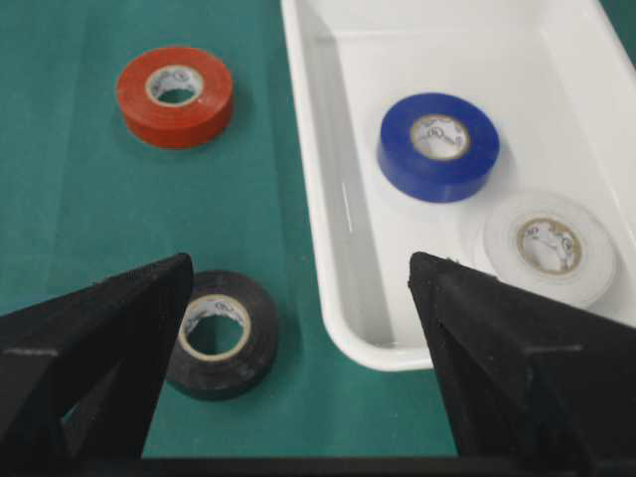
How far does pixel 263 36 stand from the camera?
45.7 cm

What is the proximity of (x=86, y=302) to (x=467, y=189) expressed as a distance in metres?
0.300

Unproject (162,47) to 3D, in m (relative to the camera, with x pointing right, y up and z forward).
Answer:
(-0.105, 0.139, 0.445)

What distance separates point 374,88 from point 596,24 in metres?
0.155

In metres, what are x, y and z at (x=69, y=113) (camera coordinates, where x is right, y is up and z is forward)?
(-0.156, 0.086, 0.408)

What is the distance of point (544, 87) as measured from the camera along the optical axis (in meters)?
0.447

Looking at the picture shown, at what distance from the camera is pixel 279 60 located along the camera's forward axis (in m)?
0.445

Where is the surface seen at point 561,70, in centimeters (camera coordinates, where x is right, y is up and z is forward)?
(17.4, 12.6, 45.5)

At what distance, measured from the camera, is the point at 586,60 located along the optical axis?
436 mm

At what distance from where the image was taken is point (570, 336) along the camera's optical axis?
0.308 feet

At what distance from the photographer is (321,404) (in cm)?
32.1

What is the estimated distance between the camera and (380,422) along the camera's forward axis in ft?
1.043

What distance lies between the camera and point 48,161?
0.388 meters

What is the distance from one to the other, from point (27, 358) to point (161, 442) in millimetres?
234

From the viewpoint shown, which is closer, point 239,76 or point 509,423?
point 509,423

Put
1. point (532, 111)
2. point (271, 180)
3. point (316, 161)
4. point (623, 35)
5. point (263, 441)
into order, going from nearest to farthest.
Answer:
1. point (263, 441)
2. point (316, 161)
3. point (271, 180)
4. point (532, 111)
5. point (623, 35)

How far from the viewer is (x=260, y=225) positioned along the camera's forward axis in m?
0.374

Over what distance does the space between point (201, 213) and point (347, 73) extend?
0.486 feet

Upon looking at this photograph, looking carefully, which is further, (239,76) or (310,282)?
(239,76)

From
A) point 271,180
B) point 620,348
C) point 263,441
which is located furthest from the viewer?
point 271,180

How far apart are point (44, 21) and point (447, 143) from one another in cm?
29.2

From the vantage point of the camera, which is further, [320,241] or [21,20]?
[21,20]

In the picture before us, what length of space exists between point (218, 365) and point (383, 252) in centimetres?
11.6
